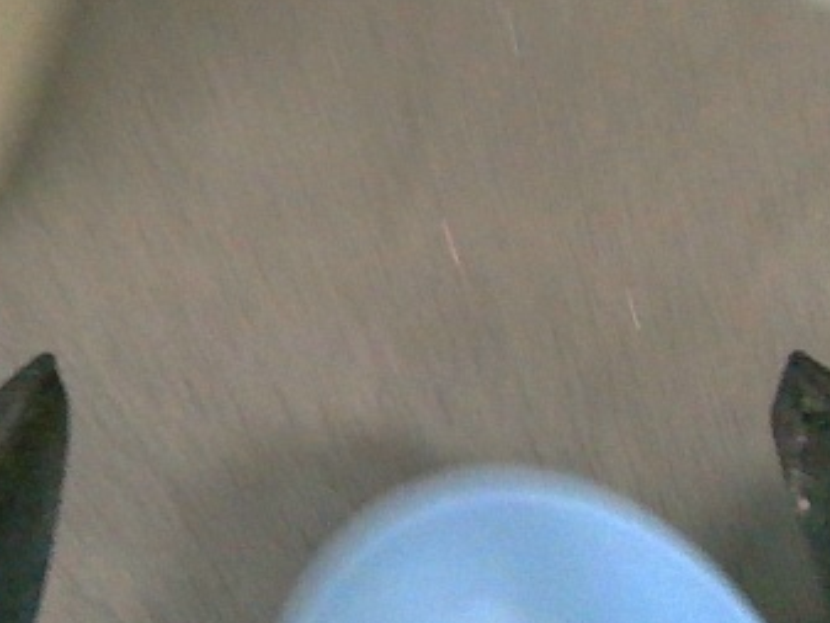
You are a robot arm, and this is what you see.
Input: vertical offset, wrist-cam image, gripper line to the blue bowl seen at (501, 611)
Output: 15.4 centimetres down.
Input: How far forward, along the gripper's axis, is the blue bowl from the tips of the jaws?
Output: About 8.6 centimetres.
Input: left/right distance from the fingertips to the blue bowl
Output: 3.9 centimetres to the right.
